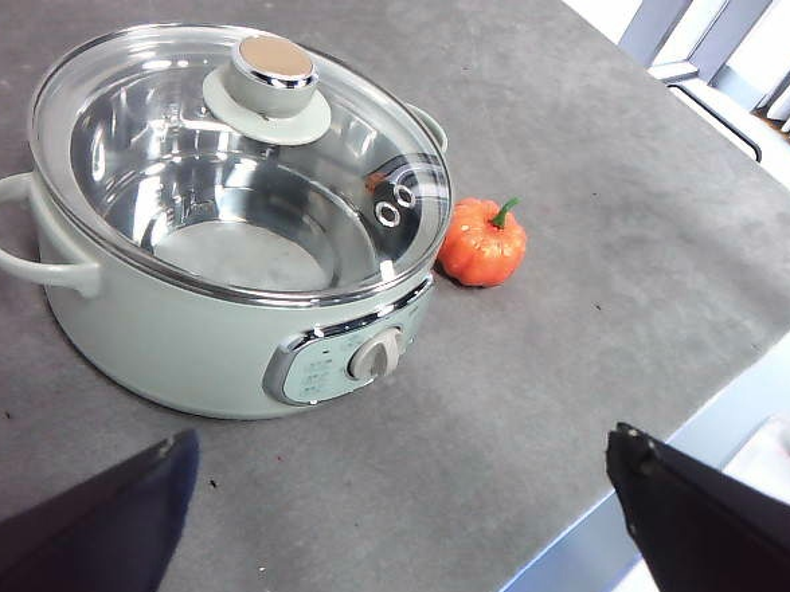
the lid L/R of the gripper:
left
gap fingertips the orange pumpkin (millimeters):
406
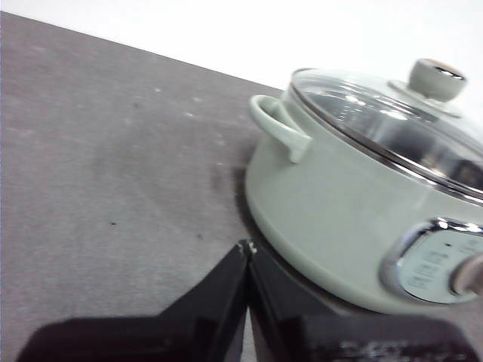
the pot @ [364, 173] L/R of the gripper:
right
